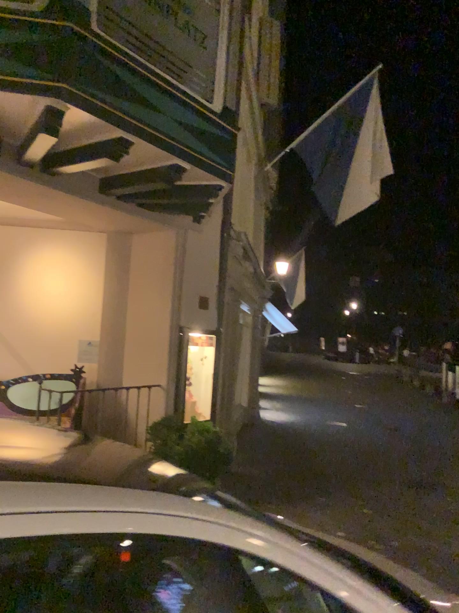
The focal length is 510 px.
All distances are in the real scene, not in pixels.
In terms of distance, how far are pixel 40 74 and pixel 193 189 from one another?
165 cm

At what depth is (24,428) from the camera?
4.57 feet

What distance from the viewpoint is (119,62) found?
3266mm

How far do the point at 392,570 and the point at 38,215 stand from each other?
4219mm

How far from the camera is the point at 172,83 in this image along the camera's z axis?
3.70 m

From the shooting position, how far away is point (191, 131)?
389cm

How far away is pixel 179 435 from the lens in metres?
4.48

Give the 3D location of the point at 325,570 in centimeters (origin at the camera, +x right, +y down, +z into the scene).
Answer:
(21, 57, 108)

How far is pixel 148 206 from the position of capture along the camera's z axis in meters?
4.64

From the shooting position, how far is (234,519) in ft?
3.57

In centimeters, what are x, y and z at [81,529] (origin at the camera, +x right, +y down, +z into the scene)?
(-26, 40, 88)

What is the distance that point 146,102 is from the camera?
3.48m

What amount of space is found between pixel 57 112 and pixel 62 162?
2.21ft

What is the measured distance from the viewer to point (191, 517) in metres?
1.01

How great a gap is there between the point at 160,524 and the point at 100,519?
0.12 metres

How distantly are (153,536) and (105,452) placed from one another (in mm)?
283

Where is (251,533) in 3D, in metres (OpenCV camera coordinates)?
(0.05, 0.49, 1.06)
